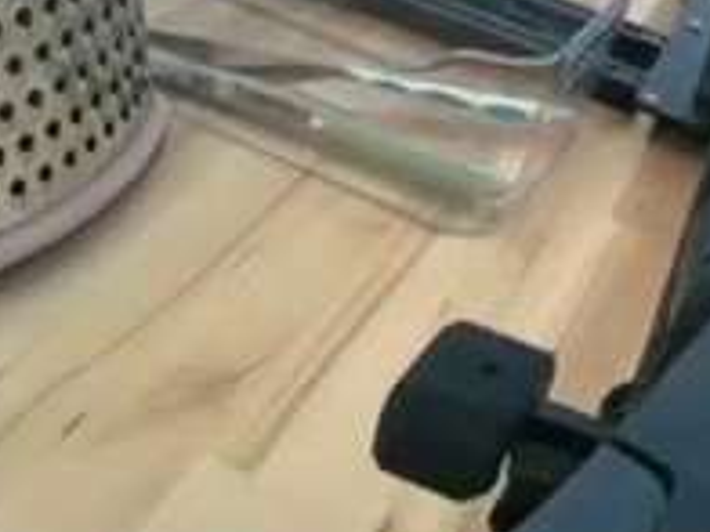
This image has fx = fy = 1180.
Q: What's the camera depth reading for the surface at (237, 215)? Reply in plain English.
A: Measured from the camera, the surface at (237, 215) is 22.3 in away.
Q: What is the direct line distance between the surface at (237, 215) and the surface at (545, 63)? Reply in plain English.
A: The surface at (237, 215) and the surface at (545, 63) are 8.4 in apart.
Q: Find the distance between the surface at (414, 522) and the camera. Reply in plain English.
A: The image puts the surface at (414, 522) at a depth of 17.5 in.
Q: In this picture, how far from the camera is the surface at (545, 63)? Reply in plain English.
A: The distance between the lens and the surface at (545, 63) is 26.5 in.
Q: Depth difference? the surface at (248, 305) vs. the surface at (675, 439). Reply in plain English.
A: Taking the surface at (675, 439) as the reference, the surface at (248, 305) is farther away by 17.7 in.
